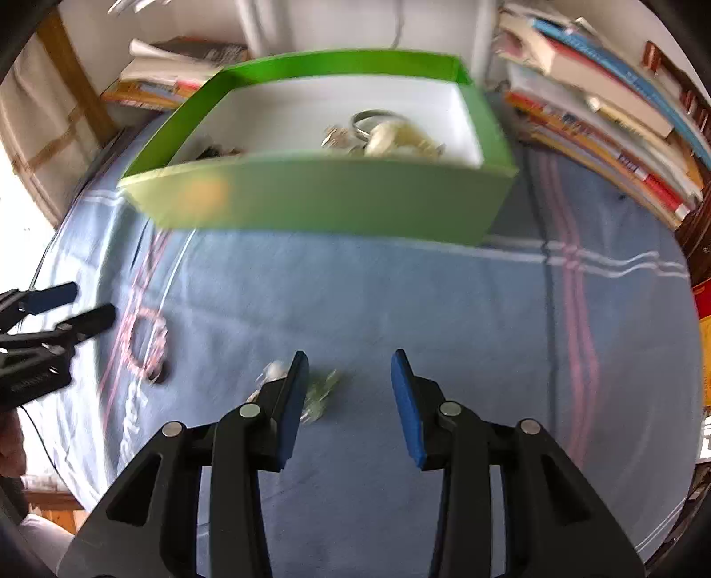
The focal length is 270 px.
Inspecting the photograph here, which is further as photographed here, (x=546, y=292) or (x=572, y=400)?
(x=546, y=292)

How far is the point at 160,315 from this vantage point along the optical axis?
0.570 ft

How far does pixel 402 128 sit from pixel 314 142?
0.09 meters

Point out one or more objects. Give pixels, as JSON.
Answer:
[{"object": "bracelet", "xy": [145, 343]}]

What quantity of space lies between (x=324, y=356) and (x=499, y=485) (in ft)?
0.44

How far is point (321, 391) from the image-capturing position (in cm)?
14.3

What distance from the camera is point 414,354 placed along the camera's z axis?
15.1 centimetres

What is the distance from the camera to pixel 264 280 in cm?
17.8

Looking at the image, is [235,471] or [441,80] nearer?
[235,471]

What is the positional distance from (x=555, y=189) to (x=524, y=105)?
0.11m

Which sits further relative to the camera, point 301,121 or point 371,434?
point 301,121

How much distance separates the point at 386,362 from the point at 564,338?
12.5 centimetres

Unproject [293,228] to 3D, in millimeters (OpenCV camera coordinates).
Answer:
(-41, -43, 186)

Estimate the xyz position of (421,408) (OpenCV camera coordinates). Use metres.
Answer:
(0.022, 0.037, 0.077)

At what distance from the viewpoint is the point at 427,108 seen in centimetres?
25.1

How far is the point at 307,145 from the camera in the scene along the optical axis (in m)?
0.23

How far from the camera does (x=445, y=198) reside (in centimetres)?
13.8

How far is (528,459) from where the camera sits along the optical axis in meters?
0.05
